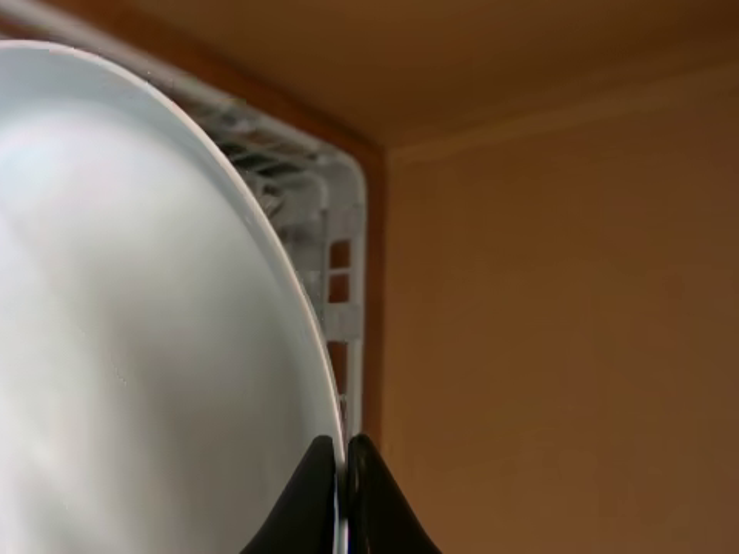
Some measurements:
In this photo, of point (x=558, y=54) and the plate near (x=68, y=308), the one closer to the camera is the plate near (x=68, y=308).
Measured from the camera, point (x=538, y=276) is 541 mm away.
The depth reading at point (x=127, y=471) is 118 mm.
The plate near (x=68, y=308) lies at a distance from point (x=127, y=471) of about 43 mm.
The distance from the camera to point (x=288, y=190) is 476 mm.
